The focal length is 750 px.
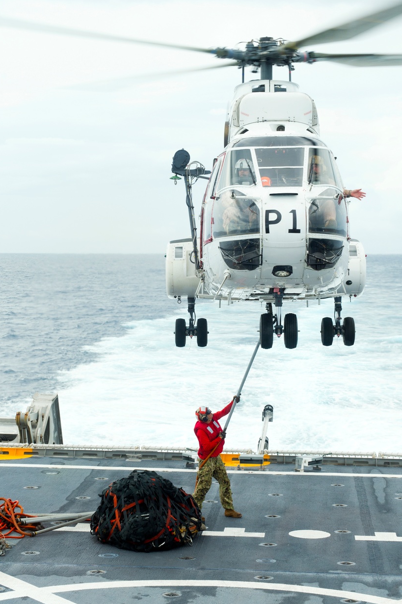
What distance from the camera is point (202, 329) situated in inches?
662

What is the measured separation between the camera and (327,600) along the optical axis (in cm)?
772

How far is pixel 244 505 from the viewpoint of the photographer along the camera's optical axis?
1102 centimetres

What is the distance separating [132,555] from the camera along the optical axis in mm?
9067

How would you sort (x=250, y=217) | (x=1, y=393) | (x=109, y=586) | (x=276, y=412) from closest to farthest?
(x=109, y=586) < (x=250, y=217) < (x=276, y=412) < (x=1, y=393)

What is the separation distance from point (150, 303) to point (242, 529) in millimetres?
53224

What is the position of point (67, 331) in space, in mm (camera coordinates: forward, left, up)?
(49168, 8744, -1922)

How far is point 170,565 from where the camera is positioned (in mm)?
8699

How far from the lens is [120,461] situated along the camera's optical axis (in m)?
13.5

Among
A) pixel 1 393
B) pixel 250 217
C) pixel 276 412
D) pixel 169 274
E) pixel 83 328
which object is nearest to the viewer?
pixel 250 217

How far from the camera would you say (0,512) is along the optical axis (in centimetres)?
984

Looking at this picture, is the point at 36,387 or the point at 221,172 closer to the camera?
the point at 221,172

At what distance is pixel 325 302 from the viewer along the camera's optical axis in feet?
173

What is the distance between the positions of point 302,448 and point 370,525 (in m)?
13.5

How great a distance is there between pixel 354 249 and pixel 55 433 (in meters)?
7.75

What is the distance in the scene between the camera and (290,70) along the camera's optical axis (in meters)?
14.7

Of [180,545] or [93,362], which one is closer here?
[180,545]

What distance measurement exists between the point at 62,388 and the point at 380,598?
84.2 feet

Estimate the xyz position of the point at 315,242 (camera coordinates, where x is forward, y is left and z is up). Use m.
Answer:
(11.31, -1.71, 0.90)

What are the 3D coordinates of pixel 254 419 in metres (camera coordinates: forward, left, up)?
(25.82, -1.82, -4.03)

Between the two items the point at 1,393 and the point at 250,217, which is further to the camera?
the point at 1,393

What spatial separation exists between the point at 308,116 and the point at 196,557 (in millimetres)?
8434

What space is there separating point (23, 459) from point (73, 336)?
32.8m
